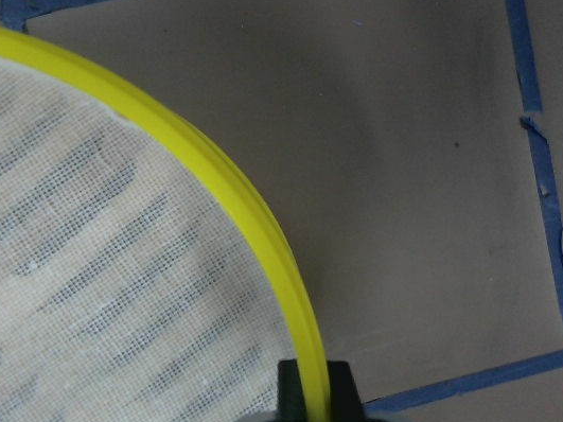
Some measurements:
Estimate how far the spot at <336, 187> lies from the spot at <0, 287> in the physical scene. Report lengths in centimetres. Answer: 15.4
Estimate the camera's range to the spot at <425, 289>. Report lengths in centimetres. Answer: 25.9
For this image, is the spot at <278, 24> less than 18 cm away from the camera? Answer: No.
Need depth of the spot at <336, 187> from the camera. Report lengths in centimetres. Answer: 25.1
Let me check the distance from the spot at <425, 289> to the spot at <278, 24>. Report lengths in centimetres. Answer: 15.4
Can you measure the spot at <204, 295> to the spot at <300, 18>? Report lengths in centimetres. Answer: 14.5
